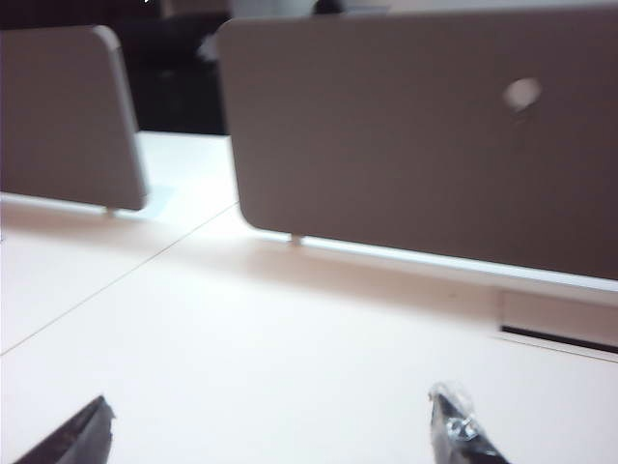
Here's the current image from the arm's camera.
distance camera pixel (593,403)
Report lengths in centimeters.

Looks like 41.0 cm.

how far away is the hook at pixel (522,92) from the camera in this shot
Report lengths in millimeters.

Looks like 516 mm.

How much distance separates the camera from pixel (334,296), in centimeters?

59.1 cm or so.

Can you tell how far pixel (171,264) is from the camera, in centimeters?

68.5 cm from the camera.

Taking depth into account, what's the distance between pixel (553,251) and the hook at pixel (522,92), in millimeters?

My estimate is 209 mm.

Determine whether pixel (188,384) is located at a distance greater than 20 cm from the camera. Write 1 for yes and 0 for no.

1

